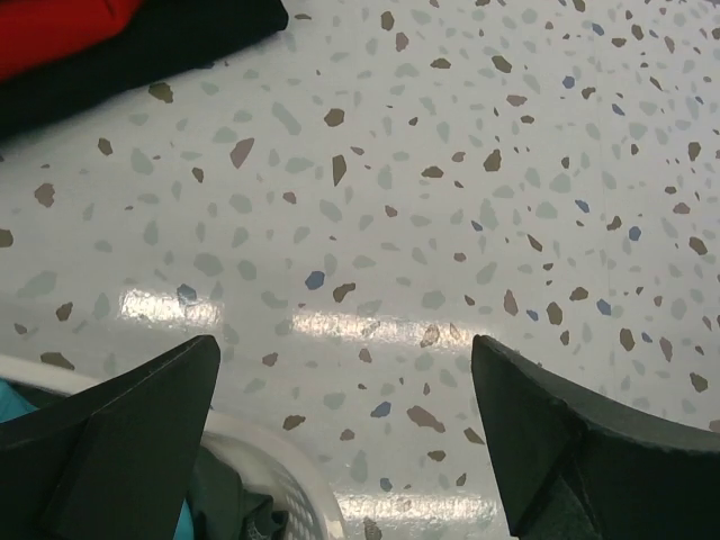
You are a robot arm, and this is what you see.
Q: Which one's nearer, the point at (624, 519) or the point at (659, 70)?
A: The point at (624, 519) is closer.
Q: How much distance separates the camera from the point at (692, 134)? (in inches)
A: The depth is 17.4 in.
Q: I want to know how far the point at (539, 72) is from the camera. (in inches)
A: I'd estimate 16.2 in.
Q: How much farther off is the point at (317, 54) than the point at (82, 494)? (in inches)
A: About 11.2 in further away.
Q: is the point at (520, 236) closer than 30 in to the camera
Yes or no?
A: yes
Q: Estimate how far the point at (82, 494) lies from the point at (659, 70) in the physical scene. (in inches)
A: Roughly 22.6 in.
